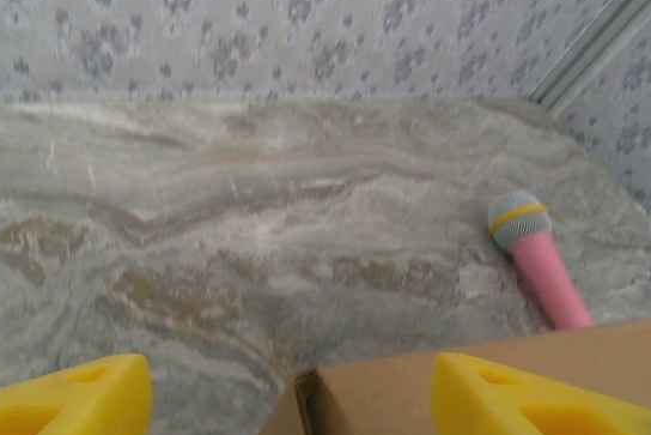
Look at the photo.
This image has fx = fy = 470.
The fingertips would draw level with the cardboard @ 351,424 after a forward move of 10 mm.
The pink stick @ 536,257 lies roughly 380 mm from the fingertips.
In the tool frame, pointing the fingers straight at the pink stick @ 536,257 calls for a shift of 215 mm right and 144 mm down.
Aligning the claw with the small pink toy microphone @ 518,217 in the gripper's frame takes 203 mm right and 118 mm down.
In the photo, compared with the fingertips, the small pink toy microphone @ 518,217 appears higher.
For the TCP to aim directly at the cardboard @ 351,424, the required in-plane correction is 15 mm right and 25 mm down.
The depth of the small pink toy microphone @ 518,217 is 413 mm.
